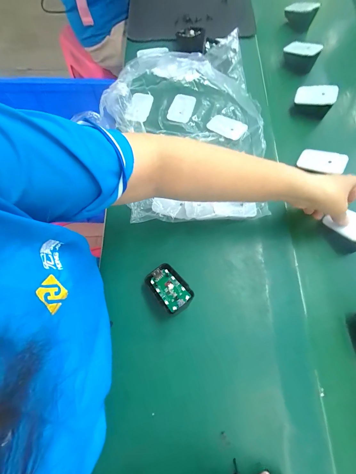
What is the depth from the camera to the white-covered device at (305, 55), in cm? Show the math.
Opposite edges: (283, 49), (323, 49)
Real span parallel to the image plane ≈ 8.5 cm
Span in pixels = 323 - 283 = 40 px
Focal length ≈ 240 px
Distance = focal length * real span / span in pixels = 240 * 8.5 / 40 = 51.0 cm
